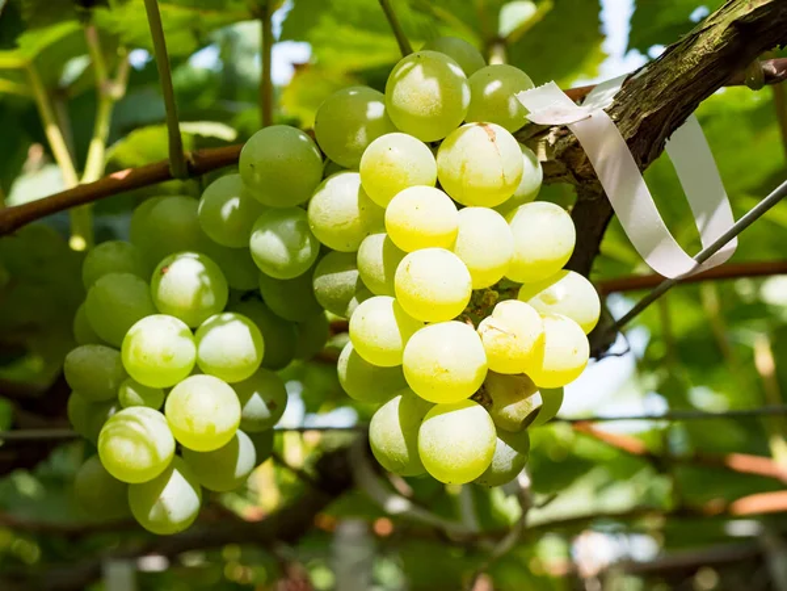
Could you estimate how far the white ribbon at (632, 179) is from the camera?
Approximately 337 millimetres
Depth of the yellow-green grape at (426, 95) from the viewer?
Approximately 347 millimetres
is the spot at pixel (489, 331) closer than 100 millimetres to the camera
Nope
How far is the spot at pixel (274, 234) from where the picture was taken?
Approximately 368 millimetres
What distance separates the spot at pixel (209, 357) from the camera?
Approximately 377 millimetres
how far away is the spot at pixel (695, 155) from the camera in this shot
Approximately 356 millimetres
